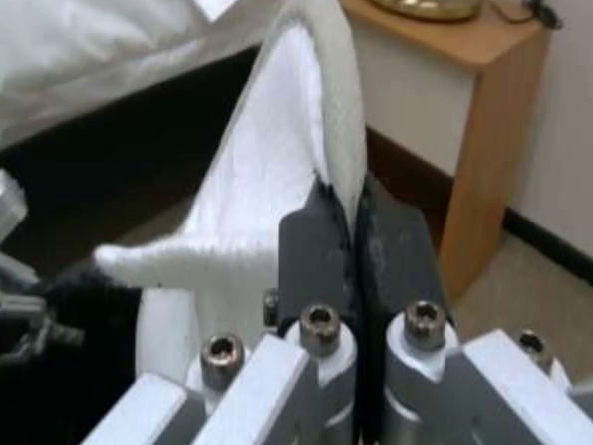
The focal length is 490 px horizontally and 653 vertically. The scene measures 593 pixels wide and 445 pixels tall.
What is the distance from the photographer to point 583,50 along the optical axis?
0.987 metres

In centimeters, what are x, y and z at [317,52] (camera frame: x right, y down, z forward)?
(0.6, -3.7, 14.1)

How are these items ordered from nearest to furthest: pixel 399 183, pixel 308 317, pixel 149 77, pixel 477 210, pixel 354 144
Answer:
pixel 308 317 → pixel 354 144 → pixel 149 77 → pixel 477 210 → pixel 399 183

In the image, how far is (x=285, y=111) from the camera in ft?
0.530

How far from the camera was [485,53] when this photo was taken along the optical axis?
760mm

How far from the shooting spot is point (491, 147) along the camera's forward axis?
0.893 m

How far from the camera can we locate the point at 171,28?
30.19 inches

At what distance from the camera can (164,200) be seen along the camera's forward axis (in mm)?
1180

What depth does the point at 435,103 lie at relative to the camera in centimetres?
80.5

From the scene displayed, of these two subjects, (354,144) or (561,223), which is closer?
(354,144)

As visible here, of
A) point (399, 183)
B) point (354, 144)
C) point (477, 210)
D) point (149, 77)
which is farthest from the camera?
point (399, 183)

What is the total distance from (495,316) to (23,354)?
0.909m

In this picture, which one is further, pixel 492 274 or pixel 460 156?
pixel 492 274

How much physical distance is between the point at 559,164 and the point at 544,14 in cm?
30.0

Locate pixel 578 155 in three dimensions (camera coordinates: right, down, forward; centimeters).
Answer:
(61.7, -11.1, 105.5)

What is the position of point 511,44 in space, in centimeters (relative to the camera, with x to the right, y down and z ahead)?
(35.9, -22.3, 80.2)

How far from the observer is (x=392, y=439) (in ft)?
0.310

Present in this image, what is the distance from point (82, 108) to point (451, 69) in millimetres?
573

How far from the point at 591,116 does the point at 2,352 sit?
108.7 cm

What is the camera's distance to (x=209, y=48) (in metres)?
0.829

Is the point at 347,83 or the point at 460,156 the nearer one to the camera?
the point at 347,83

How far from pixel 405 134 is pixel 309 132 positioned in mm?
761

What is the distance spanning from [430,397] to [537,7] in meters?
0.999
